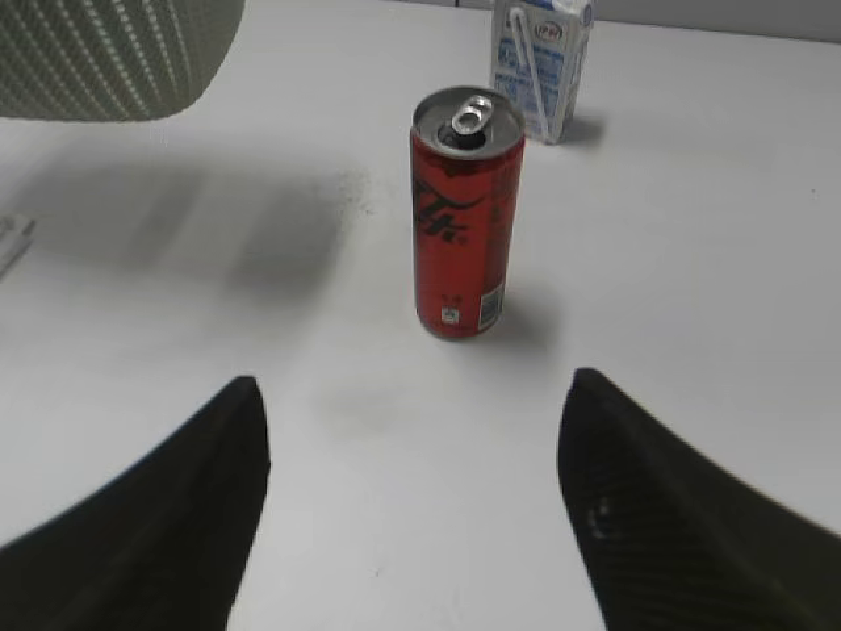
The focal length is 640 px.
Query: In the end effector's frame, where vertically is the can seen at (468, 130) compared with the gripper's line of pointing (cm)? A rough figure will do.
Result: 2 cm up.
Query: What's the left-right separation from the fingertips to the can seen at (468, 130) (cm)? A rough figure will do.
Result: 3 cm right.
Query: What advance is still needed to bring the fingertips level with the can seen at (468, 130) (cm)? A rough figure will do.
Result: 20 cm.
